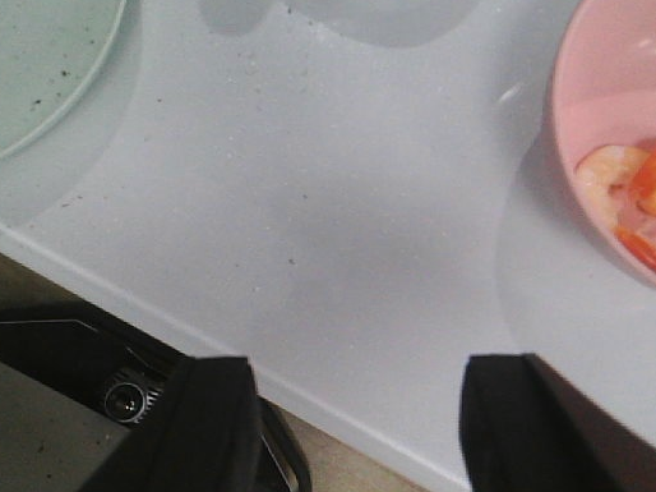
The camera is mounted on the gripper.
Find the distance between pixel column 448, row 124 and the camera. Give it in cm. 26.3 cm
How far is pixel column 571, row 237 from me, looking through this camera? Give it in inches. 10.2 in
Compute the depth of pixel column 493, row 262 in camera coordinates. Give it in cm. 25.6 cm
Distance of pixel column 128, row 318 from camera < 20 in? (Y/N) Y
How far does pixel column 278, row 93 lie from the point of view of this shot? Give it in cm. 26.3 cm
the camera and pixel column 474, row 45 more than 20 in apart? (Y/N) N
